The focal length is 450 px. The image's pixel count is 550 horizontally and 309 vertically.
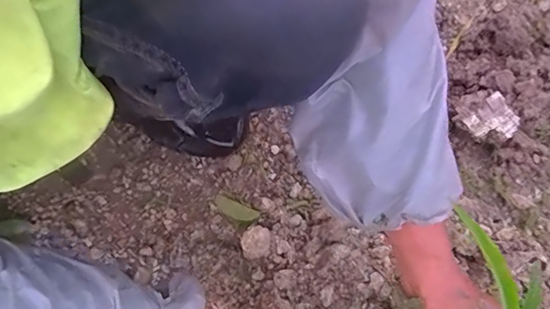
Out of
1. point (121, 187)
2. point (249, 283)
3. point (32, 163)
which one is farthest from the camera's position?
point (121, 187)

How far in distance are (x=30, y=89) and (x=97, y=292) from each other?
0.177 metres

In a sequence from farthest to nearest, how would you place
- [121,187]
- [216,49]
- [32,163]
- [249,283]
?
[121,187], [249,283], [32,163], [216,49]

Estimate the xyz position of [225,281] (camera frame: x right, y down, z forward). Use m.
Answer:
(-0.061, 0.158, 0.539)

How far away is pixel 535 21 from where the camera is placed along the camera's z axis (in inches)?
24.64

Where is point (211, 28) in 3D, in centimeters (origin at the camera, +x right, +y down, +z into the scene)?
(-2.9, -5.7, 21.3)

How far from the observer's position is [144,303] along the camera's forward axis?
0.366 metres

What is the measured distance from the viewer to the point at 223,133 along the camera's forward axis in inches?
22.77

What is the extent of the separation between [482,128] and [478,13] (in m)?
0.222

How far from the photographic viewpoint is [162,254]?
1.798 ft

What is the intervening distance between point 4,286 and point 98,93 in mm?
145

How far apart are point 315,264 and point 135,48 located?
1.136ft

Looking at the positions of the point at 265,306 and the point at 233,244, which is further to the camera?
the point at 233,244

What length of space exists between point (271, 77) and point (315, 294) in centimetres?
33.4

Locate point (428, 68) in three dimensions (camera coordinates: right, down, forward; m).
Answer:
(0.113, -0.062, 0.334)

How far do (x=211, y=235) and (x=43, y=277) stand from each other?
0.862 ft

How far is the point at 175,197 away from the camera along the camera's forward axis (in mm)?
585

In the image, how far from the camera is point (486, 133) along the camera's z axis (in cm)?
53.9

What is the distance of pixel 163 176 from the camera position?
1.960 feet

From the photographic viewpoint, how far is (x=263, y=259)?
1.776ft

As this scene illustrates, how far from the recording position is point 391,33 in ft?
0.981

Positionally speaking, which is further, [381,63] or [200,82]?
[381,63]

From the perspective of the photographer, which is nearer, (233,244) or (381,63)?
(381,63)
